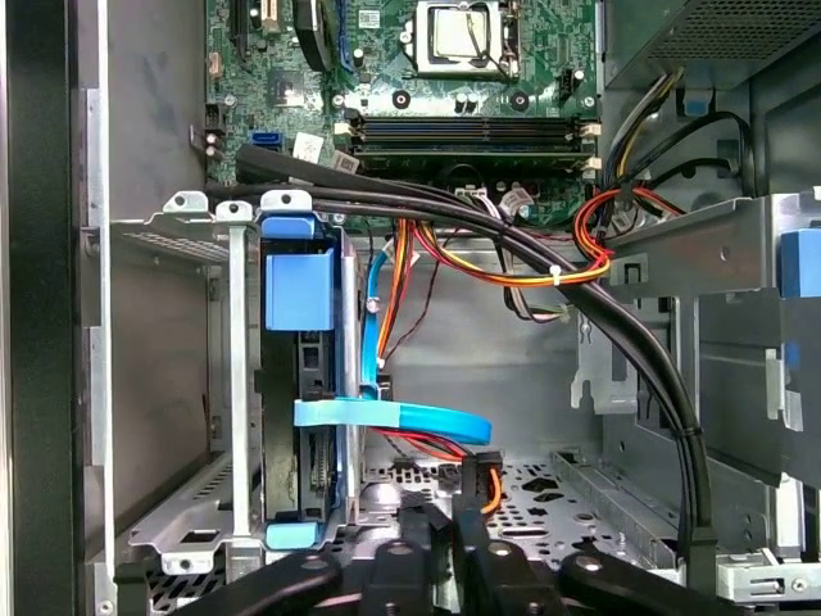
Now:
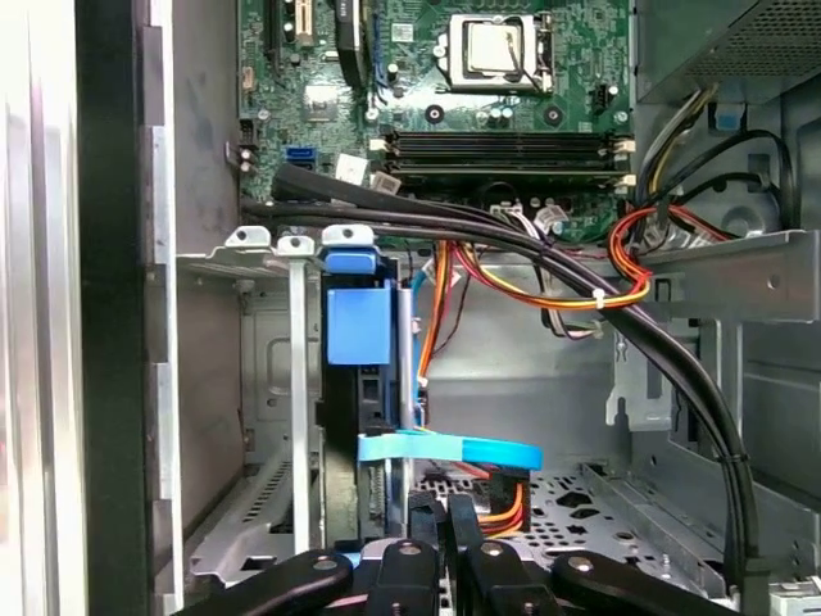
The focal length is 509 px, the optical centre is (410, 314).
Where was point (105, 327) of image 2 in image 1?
[35, 289]
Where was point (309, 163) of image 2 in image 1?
[275, 148]
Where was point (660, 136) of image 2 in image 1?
[627, 121]
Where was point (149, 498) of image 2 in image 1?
[79, 464]
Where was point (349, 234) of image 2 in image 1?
[288, 199]
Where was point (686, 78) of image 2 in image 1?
[651, 62]
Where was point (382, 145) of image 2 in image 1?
[347, 129]
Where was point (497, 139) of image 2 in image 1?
[463, 123]
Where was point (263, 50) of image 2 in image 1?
[229, 36]
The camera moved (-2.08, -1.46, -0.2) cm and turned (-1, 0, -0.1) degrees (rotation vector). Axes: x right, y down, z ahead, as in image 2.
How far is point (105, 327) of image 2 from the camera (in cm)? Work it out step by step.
In image 1: (35, 289)
Lens distortion: small
Without the rotation = (35, 289) rotated by (1, 0, 0.1) degrees = (35, 279)
Parallax in x = 35 − 105 = -70 px
Pixels from centre = 35 − 410 = -375 px
Depth = (focal length × move right − pixels from centre × move ahead) ÷ parallax = (509 × (-2.08) − (-375) × (-0.2)) ÷ (-70) = (-1058.72 − 75) ÷ (-70) = -1133.72 ÷ (-70) = 16.2 cm
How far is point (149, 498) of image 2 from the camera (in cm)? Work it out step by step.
In image 1: (79, 464)
Lens distortion: small
Without the rotation = (79, 464) rotated by (1, 0, 0.1) degrees = (80, 454)
Parallax in x = 80 − 149 = -69 px
Pixels from centre = 80 − 410 = -330 px
Depth = (focal length × move right − pixels from centre × move ahead) ÷ parallax = (509 × (-2.08) − (-330) × (-0.2)) ÷ (-69) = (-1058.72 − 66) ÷ (-69) = -1124.72 ÷ (-69) = 16.3 cm
